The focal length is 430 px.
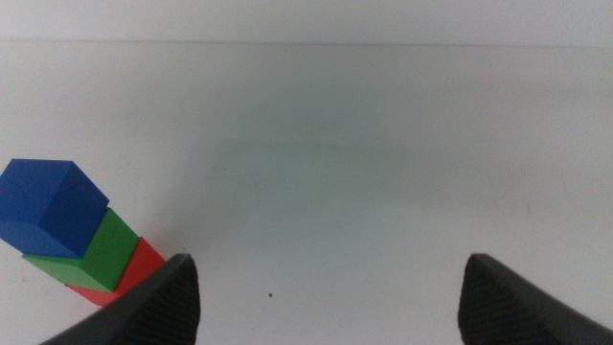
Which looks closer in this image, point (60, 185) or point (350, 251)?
point (60, 185)

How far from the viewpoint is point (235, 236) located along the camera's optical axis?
0.439m

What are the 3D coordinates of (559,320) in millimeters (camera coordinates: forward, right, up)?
(82, 48, -28)

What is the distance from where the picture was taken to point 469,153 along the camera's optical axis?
462 millimetres

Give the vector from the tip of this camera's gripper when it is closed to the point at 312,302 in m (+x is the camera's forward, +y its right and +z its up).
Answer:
(0.272, -0.001, -0.086)

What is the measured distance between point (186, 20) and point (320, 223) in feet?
1.222

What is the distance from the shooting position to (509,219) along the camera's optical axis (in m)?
0.411

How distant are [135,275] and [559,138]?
43.7 cm

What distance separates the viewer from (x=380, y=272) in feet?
1.304

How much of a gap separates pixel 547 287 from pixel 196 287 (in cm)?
35.0

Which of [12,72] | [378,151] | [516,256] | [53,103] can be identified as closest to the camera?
[516,256]

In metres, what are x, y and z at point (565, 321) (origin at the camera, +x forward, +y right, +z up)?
(0.082, 0.049, -0.028)

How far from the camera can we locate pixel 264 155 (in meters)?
0.496

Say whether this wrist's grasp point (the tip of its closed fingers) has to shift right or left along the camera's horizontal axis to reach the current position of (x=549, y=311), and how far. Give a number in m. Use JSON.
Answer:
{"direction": "right", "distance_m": 0.041}

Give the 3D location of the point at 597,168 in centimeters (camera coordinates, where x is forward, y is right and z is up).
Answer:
(43.1, 28.8, 0.3)

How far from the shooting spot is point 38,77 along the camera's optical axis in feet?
2.039

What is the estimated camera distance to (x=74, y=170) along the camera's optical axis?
296 mm

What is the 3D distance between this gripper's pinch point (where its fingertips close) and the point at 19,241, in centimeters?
27.2

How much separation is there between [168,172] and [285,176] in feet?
0.451

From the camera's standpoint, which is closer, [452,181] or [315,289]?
[315,289]

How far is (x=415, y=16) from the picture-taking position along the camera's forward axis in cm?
53.6

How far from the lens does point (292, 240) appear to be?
42.8cm

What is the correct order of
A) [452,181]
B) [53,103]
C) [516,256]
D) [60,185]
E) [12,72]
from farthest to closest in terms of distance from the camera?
[12,72] → [53,103] → [452,181] → [516,256] → [60,185]

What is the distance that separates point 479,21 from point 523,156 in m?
0.181

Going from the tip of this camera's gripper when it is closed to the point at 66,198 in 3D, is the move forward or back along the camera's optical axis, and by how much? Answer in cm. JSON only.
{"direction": "forward", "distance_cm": 17.2}

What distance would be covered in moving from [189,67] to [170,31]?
0.082 m

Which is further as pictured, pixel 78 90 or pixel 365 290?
pixel 78 90
